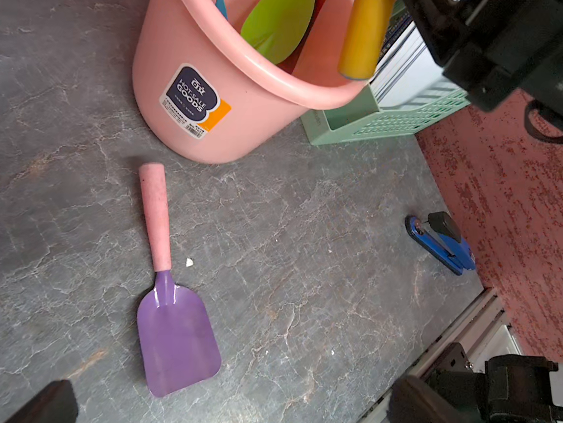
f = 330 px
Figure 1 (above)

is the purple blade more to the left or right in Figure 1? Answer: Left.
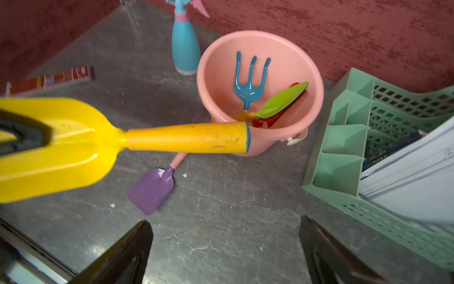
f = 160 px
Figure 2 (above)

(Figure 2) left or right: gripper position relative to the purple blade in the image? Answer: Right.
